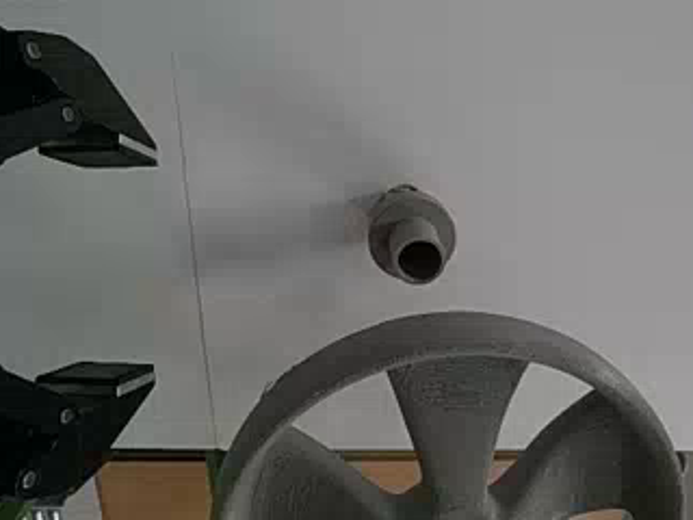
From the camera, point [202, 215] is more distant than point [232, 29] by 6.0 centimeters.
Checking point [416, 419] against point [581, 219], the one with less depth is point [416, 419].
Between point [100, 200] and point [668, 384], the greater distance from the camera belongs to point [668, 384].
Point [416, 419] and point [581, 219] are 28.0 centimeters apart.
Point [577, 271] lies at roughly 45.4 centimeters from the camera.
